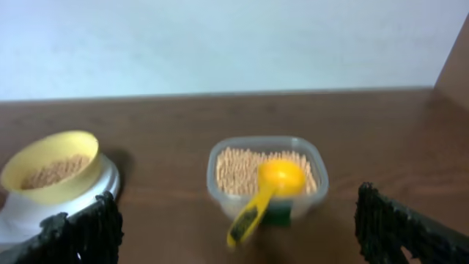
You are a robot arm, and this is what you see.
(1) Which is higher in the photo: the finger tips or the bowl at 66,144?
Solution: the bowl at 66,144
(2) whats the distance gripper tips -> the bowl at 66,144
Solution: 15.3 inches
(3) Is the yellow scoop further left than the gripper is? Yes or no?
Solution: no
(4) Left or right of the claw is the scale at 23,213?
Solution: left
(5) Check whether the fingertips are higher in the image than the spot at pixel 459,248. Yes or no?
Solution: yes
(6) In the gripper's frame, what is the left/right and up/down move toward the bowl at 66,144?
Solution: left by 10.6 inches, down by 4.2 inches
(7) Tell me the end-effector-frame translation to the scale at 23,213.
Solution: left by 11.1 inches, down by 6.4 inches, forward by 6.7 inches
